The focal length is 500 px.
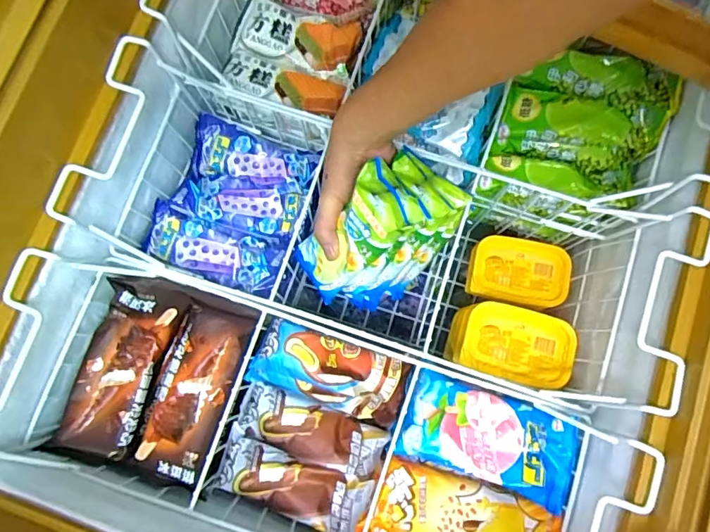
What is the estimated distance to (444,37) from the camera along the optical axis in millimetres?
360

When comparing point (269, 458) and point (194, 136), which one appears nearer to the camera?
point (269, 458)

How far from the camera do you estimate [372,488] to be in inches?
21.25

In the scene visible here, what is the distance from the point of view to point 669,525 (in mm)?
382

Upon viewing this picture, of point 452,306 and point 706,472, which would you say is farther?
point 452,306

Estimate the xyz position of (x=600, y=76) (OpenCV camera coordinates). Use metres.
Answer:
(0.285, -0.220, 0.575)

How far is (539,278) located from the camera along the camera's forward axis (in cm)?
65.5

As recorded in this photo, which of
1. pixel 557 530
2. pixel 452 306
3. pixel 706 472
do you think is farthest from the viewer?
pixel 452 306

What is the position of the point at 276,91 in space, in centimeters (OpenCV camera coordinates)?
(-9.5, -21.0, 59.7)

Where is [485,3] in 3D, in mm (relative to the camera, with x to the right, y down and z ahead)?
(87, -174, 328)

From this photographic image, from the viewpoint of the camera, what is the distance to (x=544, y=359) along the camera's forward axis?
57.1 cm

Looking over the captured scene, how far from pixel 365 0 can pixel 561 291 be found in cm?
44.2

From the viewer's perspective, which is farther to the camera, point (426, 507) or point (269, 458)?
point (269, 458)

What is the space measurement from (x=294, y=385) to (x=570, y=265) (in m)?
0.38

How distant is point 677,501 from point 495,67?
1.186ft

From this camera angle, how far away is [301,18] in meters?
0.61

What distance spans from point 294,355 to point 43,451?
0.886 feet

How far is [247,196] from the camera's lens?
0.61m

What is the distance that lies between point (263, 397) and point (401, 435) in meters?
0.17

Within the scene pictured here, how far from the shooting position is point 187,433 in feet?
1.68

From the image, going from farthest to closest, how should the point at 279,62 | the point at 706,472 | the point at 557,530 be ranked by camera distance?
the point at 279,62 > the point at 557,530 > the point at 706,472

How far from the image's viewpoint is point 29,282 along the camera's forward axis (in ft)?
1.44

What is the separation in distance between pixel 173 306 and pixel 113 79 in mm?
245
